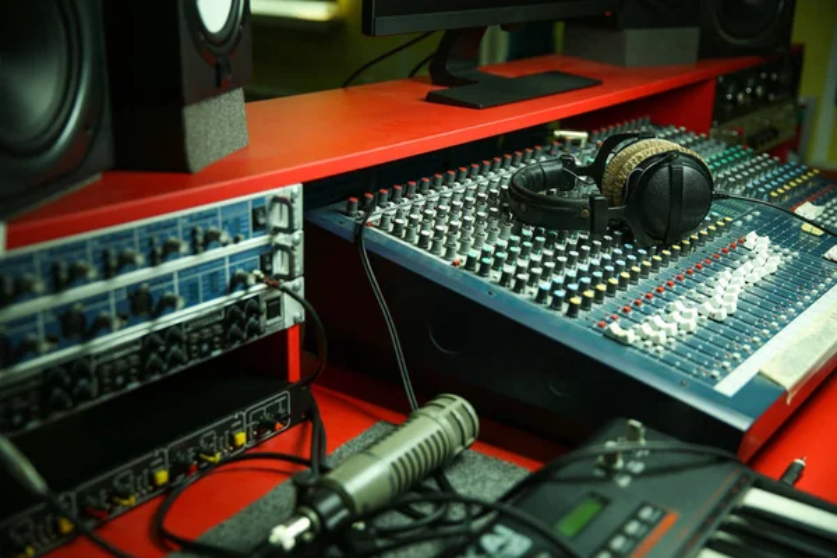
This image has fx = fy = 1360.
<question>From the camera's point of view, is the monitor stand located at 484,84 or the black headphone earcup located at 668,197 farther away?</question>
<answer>Looks like the monitor stand.</answer>
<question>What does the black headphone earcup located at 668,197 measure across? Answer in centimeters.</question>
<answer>Looks like 9.1 cm.</answer>
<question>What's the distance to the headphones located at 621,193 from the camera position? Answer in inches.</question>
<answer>59.7 in.</answer>
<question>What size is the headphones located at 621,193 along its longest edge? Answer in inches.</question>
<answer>It measures roughly 8.8 in.</answer>
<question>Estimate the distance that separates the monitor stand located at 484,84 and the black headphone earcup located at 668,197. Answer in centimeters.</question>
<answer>Close to 39.5 cm.</answer>
